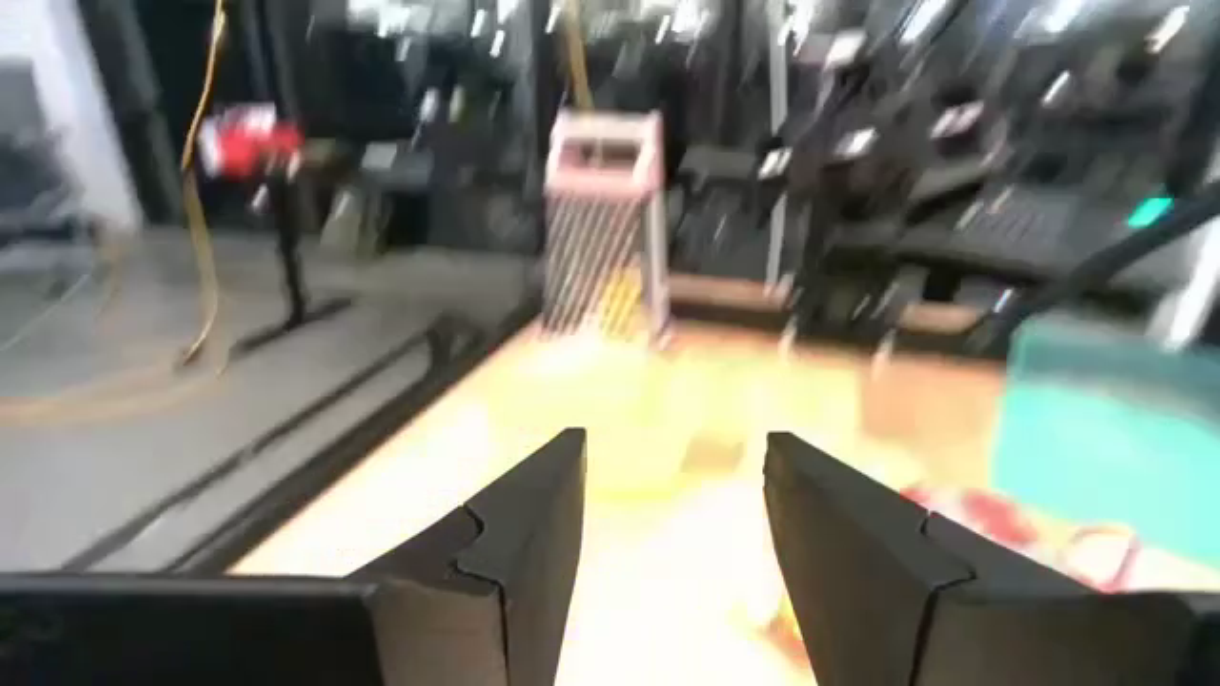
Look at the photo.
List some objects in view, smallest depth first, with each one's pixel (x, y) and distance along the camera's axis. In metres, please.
red and white object: [1102, 559], 0.356 m
teal plastic bin: [1098, 423], 0.545 m
metal box grater: [607, 231], 0.641 m
yellow object: [620, 303], 0.665 m
yellow object: [92, 401], 2.178 m
red and white object: [239, 143], 2.238 m
red device on stand: [250, 145], 2.239 m
yellow object: [582, 94], 3.174 m

